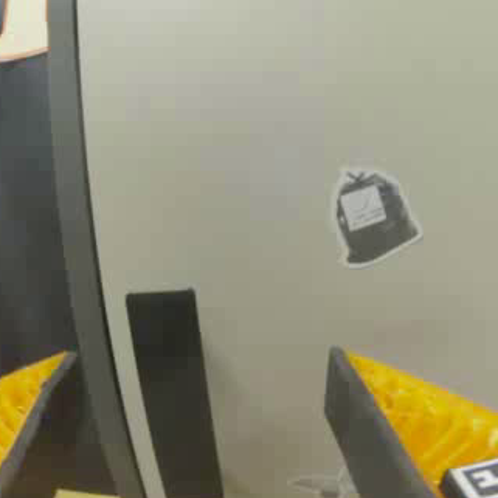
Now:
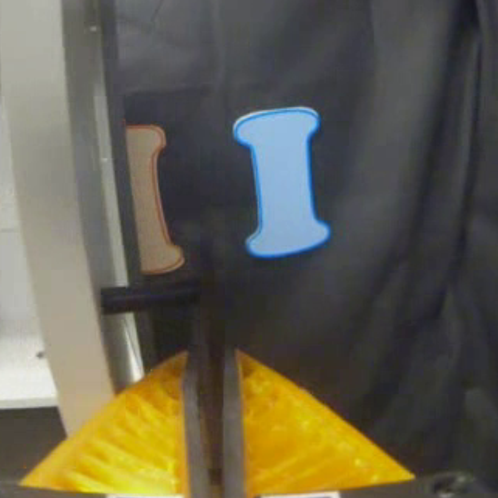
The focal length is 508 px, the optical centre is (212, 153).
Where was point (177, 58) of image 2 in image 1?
out of view
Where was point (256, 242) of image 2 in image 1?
out of view
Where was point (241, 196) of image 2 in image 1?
out of view
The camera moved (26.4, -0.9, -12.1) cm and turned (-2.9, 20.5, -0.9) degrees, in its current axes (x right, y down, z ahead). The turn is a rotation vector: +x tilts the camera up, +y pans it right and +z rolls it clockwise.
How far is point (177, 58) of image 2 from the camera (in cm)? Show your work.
In image 1: out of view, so can't triangulate
Estimated depth: about 85.0 cm
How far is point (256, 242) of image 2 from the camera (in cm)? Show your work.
In image 1: out of view, so can't triangulate
Estimated depth: about 87.4 cm
